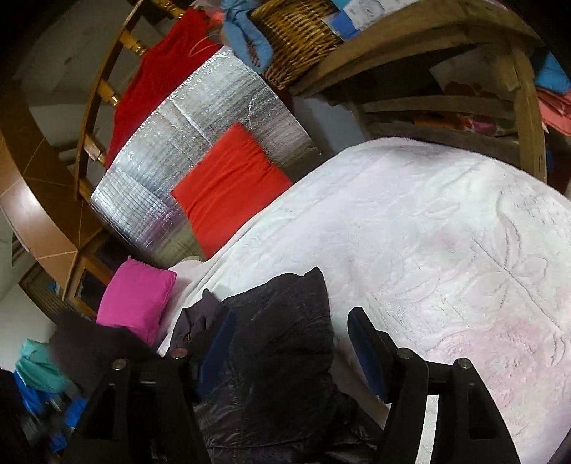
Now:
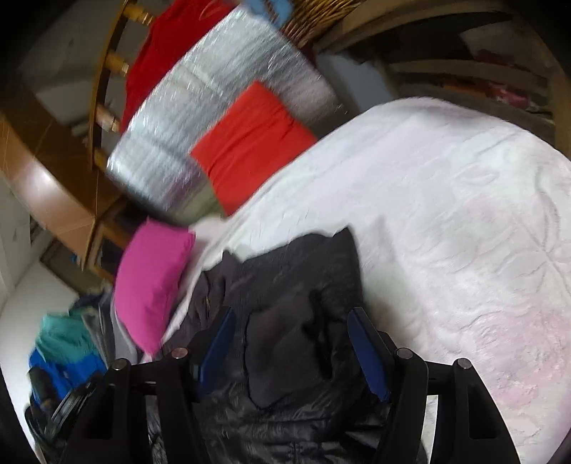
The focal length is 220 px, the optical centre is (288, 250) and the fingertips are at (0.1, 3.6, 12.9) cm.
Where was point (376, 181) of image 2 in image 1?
[346, 223]
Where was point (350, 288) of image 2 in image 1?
[321, 323]
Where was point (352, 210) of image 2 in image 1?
[323, 250]
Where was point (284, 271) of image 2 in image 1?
[261, 308]
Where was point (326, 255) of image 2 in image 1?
[298, 293]
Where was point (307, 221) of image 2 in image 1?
[282, 262]
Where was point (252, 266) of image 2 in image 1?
[232, 303]
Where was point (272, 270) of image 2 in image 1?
[250, 309]
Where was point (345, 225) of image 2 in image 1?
[315, 265]
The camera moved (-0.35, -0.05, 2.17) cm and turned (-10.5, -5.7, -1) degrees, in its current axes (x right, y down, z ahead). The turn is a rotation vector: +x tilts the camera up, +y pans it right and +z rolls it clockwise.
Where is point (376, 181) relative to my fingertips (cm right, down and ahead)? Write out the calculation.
Same point in image 1: (346, 223)
Lens distortion: small
Corrected for the turn = (346, 223) rotated by (10.5, 5.7, 1) degrees = (374, 180)
Disparity in x = 374 − 376 = -2 px, too small to triangulate
Estimated depth ≈ 30.2 cm
Right of the camera ≈ 13.4 cm
Down from the camera ≈ -10.5 cm
Offset = (right, down, depth) − fingertips = (13.4, -10.5, 30.2) − (0.1, 3.6, 12.9) = (13.3, -14.1, 17.3) cm
Is that point where the fingertips would close? no
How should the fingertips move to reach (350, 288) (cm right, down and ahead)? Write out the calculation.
Same point in image 1: (321, 323)
Lens distortion: small
Corrected for the turn = (321, 323) rotated by (10.5, 5.7, 1) degrees = (341, 282)
Disparity in x = 341 − 350 = -9 px, too small to triangulate
Estimated depth ≈ 18.7 cm
Right of the camera ≈ 5.5 cm
Down from the camera ≈ 3.4 cm
Offset = (right, down, depth) − fingertips = (5.5, 3.4, 18.7) − (0.1, 3.6, 12.9) = (5.4, -0.2, 5.8) cm
Is that point where the fingertips would close? no
